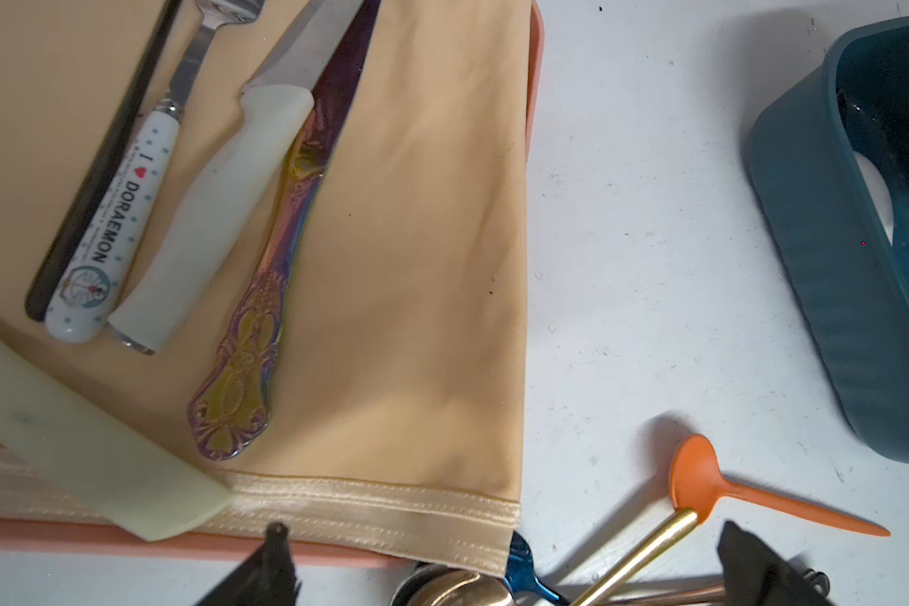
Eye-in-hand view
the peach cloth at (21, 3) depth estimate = 17 cm.
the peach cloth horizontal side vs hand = Left.
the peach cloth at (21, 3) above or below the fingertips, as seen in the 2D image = Above.
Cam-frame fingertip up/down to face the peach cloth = Up.
